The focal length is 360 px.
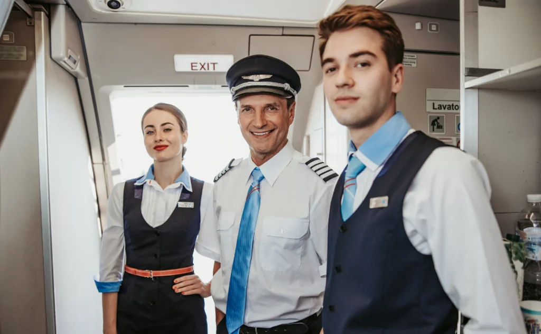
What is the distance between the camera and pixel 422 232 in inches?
37.7

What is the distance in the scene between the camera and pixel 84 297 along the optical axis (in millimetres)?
2639

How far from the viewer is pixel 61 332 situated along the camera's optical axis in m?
2.23

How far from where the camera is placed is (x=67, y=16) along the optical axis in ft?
7.55

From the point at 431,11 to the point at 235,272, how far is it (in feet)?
6.37

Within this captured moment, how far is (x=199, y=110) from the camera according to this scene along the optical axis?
3.31 m

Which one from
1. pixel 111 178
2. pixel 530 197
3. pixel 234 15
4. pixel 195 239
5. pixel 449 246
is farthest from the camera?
pixel 111 178

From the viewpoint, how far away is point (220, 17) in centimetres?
250

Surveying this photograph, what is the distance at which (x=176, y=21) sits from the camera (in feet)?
8.32

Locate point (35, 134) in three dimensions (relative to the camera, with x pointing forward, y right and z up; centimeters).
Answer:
(212, -140, 19)

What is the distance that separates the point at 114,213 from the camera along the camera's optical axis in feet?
6.83

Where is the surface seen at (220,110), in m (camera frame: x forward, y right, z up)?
(3.33, -0.47, 0.52)

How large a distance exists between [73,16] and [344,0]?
1.79 meters

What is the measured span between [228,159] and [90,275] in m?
1.51

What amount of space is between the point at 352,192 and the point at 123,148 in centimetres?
258

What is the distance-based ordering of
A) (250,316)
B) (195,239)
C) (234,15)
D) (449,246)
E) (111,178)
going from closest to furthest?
1. (449,246)
2. (250,316)
3. (195,239)
4. (234,15)
5. (111,178)

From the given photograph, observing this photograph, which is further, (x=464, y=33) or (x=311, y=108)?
(x=311, y=108)

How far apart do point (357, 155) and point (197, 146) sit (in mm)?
2459

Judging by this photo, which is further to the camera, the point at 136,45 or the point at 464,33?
the point at 136,45

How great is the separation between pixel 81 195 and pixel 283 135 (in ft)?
5.97

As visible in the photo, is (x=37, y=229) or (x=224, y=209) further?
(x=37, y=229)

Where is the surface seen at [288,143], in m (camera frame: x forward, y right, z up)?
(1.78, 0.09, 0.12)

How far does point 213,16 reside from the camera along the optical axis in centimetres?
249
